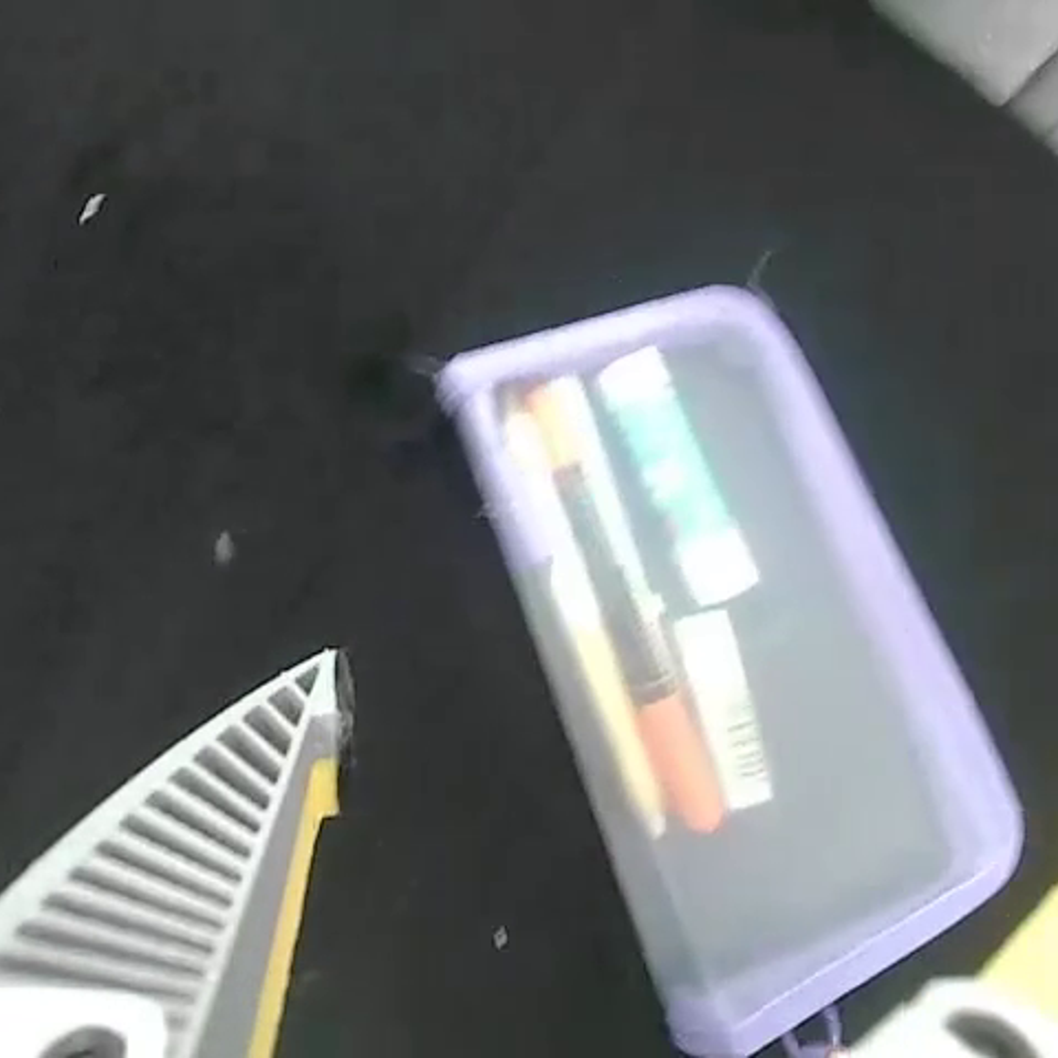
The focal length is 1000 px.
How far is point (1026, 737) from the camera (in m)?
0.349
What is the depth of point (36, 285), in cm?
30.1
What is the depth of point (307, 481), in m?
0.309
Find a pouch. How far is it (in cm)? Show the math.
Pixel: (810, 728)
Opposite edges: (624, 311), (867, 980)
Size in pixels = sqrt((867 - 624)**2 + (980 - 311)**2) = 712 px
Real size ~ 22.8 cm
Distance = focal length * real size / size in pixels = 1000 * 22.8 / 712 = 32.0 cm
